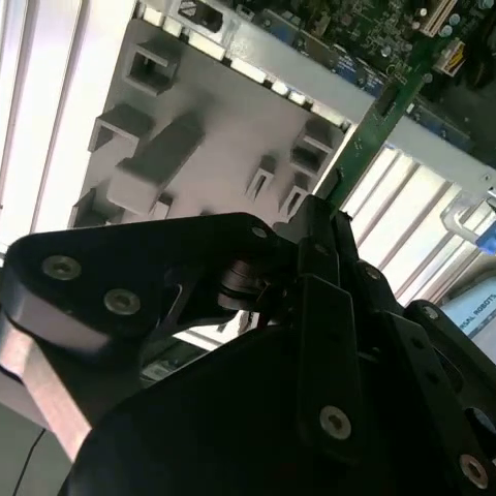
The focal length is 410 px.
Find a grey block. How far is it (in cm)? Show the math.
Position in the image: (123, 121)
Edges: (94, 127), (151, 128)
Span in pixels = sqrt((151 - 94)^2 + (128 - 127)^2) = 57 px
Real span: about 4.6 cm
Distance from the camera = focal length * real span / span in pixels = 410 * 4.6 / 57 = 33.1 cm
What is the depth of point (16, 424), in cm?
160.7
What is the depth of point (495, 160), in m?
0.231
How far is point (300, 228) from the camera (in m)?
0.140
